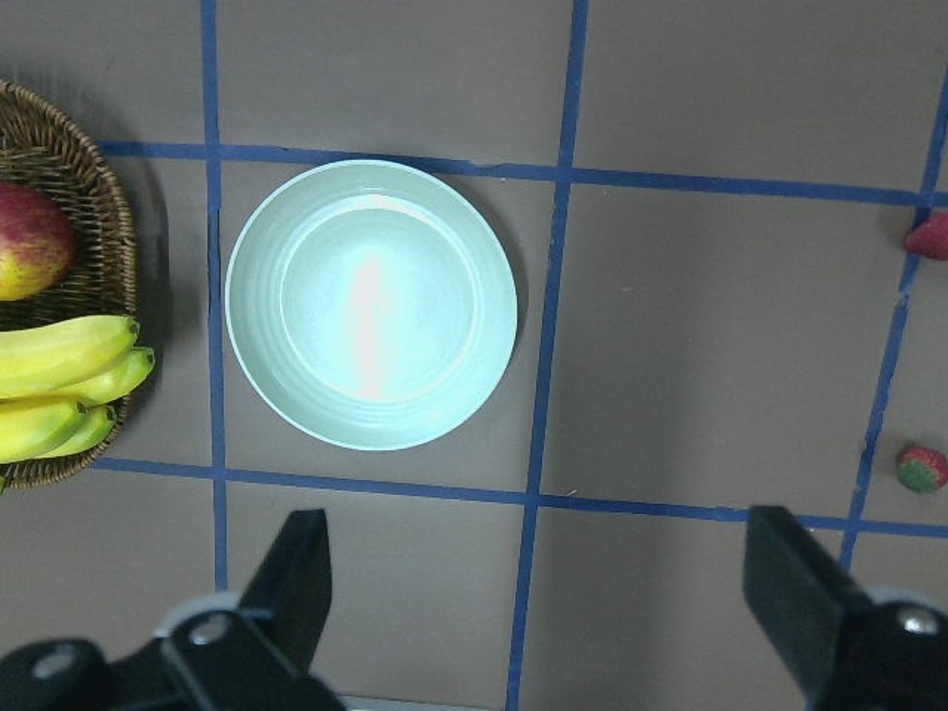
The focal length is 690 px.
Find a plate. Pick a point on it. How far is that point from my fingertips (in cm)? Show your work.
Where the fingertips would meet: at (535, 521), depth ≈ 15.9 cm
Plate: at (371, 295), depth ≈ 48.2 cm
Forward = object depth − fingertip depth = 48.2 − 15.9 = 32.3 cm
Right of the fingertips ≈ -9.1 cm
Down from the fingertips ≈ -7.9 cm
Total distance = √(forward² + right² + down²) = √(32.3² + (-9.1)² + (-7.9)²) = 34.5 cm
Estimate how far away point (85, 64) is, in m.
0.462
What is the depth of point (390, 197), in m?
0.460
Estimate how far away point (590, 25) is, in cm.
44.1
